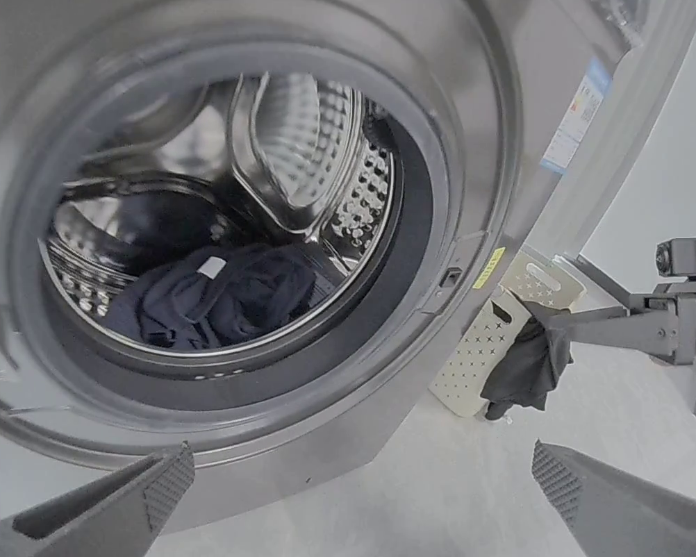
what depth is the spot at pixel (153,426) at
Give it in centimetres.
27.5 centimetres
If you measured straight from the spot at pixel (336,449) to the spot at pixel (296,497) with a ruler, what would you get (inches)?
6.3 inches
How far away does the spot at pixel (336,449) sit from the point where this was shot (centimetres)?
49.8 centimetres
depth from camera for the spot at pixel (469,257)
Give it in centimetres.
35.0 centimetres
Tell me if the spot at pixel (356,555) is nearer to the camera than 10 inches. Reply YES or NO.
NO
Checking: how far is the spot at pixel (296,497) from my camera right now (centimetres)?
56.4 centimetres
